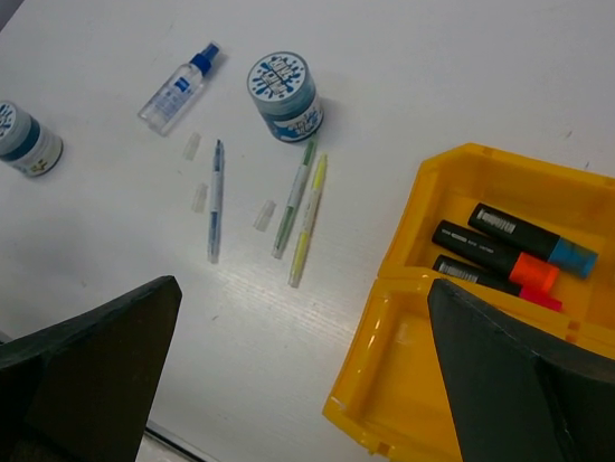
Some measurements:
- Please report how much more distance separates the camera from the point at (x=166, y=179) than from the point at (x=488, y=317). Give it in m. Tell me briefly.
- 0.401 m behind.
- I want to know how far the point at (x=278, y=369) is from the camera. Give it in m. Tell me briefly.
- Looks like 0.396 m.
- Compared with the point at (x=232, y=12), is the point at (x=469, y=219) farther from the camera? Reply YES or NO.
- NO
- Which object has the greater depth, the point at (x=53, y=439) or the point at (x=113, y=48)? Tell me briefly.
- The point at (x=113, y=48), by depth.
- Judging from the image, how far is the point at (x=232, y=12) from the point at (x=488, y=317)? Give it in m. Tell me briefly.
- Around 0.583 m.
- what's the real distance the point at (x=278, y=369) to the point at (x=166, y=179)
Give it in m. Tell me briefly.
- roughly 0.253 m
